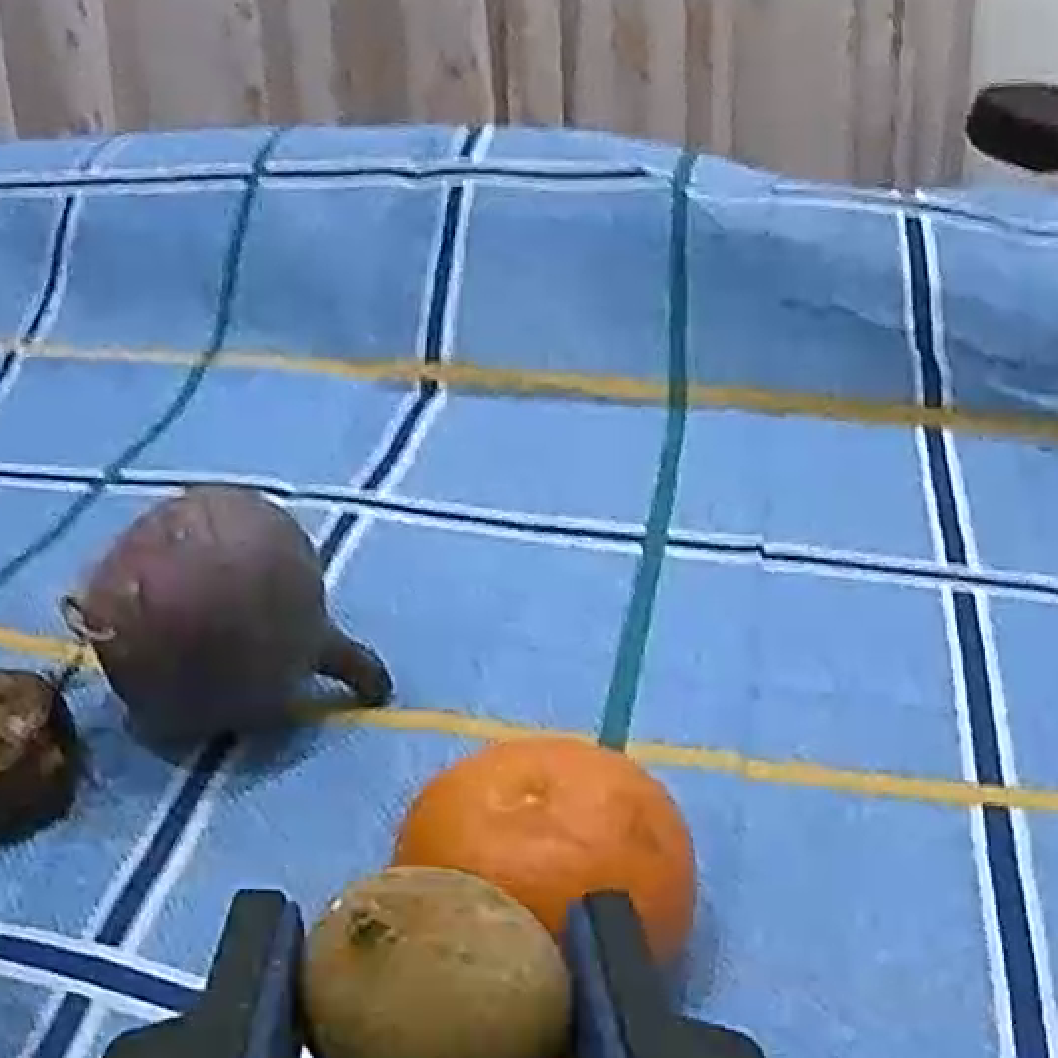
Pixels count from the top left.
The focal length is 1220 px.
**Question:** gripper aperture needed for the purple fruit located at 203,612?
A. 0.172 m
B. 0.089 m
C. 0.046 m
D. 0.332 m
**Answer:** C

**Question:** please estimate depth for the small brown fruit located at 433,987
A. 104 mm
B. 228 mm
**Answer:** A

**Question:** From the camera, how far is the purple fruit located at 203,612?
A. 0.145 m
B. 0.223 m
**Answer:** B

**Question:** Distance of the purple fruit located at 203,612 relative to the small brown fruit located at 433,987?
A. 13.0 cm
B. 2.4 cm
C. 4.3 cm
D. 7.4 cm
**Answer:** A

